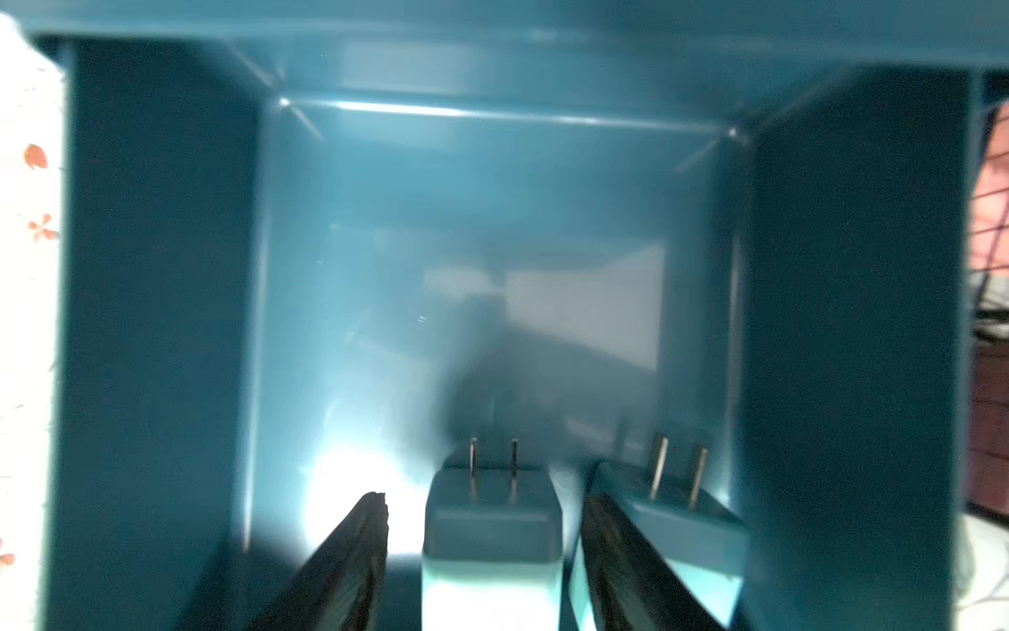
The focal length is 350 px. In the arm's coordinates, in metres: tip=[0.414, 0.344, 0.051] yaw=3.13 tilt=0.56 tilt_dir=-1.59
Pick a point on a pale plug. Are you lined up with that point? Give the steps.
Pale plug: pixel (492, 514)
Going straight down, the gripper lands at: (493, 500)
Offset right in the picture: about -0.001 m
Offset up in the picture: about -0.003 m
Picture right, in the arm's axes = (cos(yaw), sin(yaw)) = (cos(3.13), sin(3.13)) = (-1.000, 0.012)
Picture up, in the arm's axes = (-sin(yaw), cos(yaw)) = (-0.012, -1.000)
Move = offset right * picture right + offset up * picture up = -0.001 * (-1.000, 0.012) + (-0.003) * (-0.012, -1.000) = (0.001, 0.003) m
Target = tip + move = (0.414, 0.344) + (0.001, 0.003) = (0.415, 0.347) m
Length of the move = sqrt(0.001^2 + 0.003^2) = 0.003 m
Lined up (within 0.02 m)? 0.003 < 0.02, so yes
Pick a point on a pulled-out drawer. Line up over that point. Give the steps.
Pulled-out drawer: pixel (164, 274)
Going straight down, the gripper lands at: (493, 500)
Offset right in the picture: about -0.089 m
Offset up in the picture: about 0.059 m
Picture right, in the arm's axes = (cos(yaw), sin(yaw)) = (cos(3.13), sin(3.13)) = (-1.000, 0.012)
Picture up, in the arm's axes = (-sin(yaw), cos(yaw)) = (-0.012, -1.000)
Move = offset right * picture right + offset up * picture up = -0.089 * (-1.000, 0.012) + 0.059 * (-0.012, -1.000) = (0.088, -0.060) m
Target = tip + move = (0.414, 0.344) + (0.088, -0.060) = (0.502, 0.284) m
Length of the move = sqrt(0.088^2 + (-0.060)^2) = 0.107 m
Lined up before moving (within 0.02 m)? 0.107 >= 0.02, so no
